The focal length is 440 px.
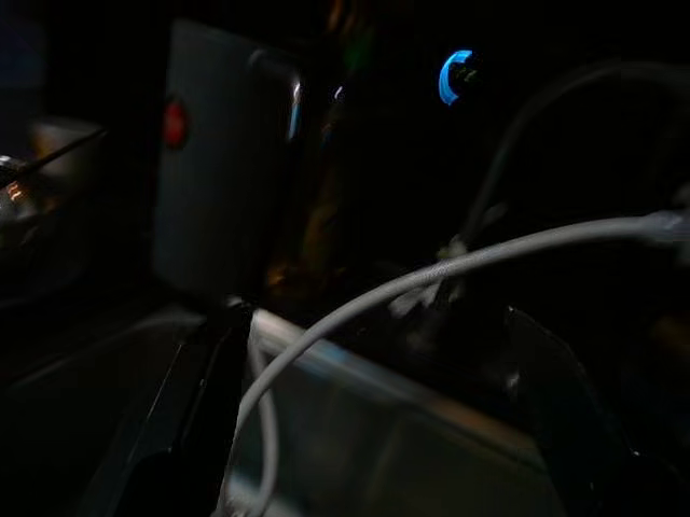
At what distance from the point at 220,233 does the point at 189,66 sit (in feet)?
0.480

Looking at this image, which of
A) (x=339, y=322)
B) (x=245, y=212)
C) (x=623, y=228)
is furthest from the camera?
(x=245, y=212)

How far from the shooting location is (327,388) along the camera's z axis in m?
0.414

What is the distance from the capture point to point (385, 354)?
42.5 centimetres

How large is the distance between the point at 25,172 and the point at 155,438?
1.423 ft

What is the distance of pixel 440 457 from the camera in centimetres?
38.7

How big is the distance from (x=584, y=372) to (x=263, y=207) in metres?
0.361

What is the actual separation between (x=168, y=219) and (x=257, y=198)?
88 millimetres

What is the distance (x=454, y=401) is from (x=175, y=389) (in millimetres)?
363

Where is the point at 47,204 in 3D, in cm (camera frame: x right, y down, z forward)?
(-24.5, -4.1, 35.8)

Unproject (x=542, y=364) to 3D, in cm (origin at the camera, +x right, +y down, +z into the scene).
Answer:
(4.2, 2.3, 9.0)

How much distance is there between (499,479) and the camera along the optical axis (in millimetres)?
372

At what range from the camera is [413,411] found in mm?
394

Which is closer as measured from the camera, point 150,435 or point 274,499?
point 150,435

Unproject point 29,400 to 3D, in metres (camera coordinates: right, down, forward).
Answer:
(-0.233, 0.109, 0.321)

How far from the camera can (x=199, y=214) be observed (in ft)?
1.307

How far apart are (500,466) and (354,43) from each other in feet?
1.351

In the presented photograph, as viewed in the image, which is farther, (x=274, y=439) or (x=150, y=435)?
(x=274, y=439)

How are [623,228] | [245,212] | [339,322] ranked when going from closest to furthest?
1. [623,228]
2. [339,322]
3. [245,212]

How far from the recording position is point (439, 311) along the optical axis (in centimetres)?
39.2

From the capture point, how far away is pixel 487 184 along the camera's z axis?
382 mm

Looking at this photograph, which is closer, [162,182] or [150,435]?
[150,435]

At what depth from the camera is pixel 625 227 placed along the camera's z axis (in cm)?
26.5
